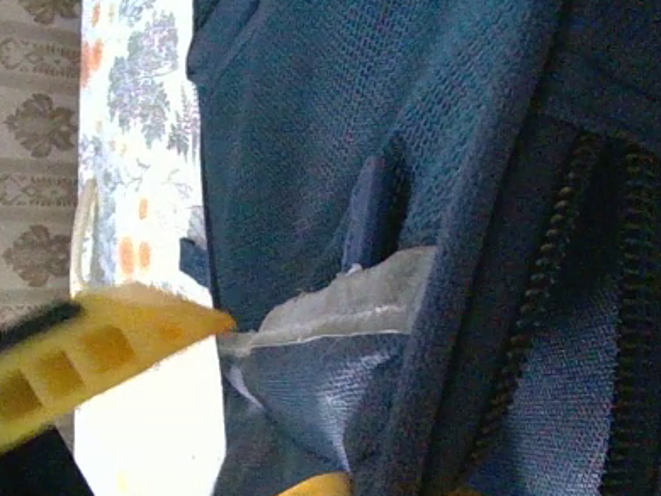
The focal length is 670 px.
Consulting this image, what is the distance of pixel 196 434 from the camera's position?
0.47m

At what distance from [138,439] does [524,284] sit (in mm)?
543

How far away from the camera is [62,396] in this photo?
16.1cm

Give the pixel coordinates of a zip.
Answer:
[638, 294]

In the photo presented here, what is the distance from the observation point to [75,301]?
166mm

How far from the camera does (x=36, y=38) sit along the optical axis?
721 millimetres

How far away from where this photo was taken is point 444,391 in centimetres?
7.4

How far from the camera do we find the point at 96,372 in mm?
163

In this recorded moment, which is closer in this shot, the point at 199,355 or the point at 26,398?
the point at 26,398

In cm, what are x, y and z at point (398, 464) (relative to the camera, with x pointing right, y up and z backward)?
(0.8, -2.4, -7.3)

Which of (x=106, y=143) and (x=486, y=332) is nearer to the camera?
(x=486, y=332)

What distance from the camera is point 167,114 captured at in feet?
1.67

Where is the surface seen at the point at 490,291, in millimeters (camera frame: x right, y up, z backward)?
(18, -5, -74)

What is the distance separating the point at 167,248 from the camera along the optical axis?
0.51m

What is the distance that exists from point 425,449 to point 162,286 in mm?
466

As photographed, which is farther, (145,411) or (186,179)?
(145,411)
